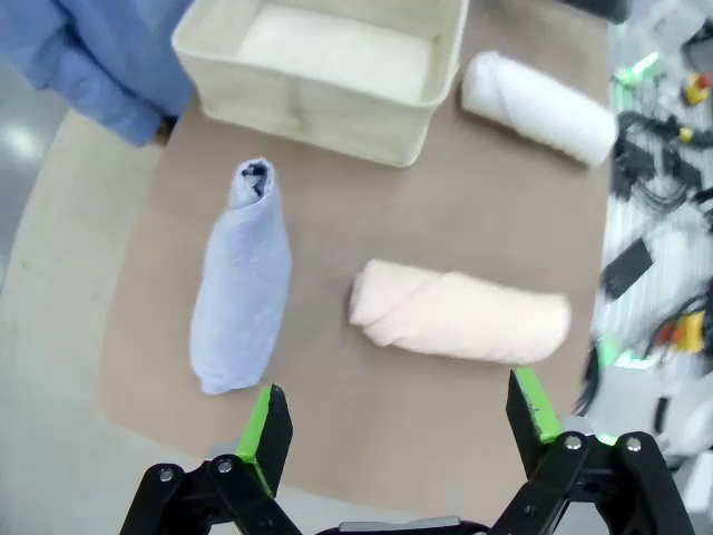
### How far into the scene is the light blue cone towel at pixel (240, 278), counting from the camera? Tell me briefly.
The light blue cone towel at pixel (240, 278) sits 31.3 centimetres from the camera.

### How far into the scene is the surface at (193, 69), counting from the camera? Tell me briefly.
The surface at (193, 69) sits 35.9 centimetres from the camera.

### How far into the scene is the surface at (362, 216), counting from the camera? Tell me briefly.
The surface at (362, 216) sits 46.6 centimetres from the camera.

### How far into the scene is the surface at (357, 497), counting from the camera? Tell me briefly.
The surface at (357, 497) sits 42.6 centimetres from the camera.

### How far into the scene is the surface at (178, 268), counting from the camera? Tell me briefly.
The surface at (178, 268) sits 43.9 centimetres from the camera.

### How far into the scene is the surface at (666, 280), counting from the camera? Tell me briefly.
The surface at (666, 280) sits 65.2 centimetres from the camera.

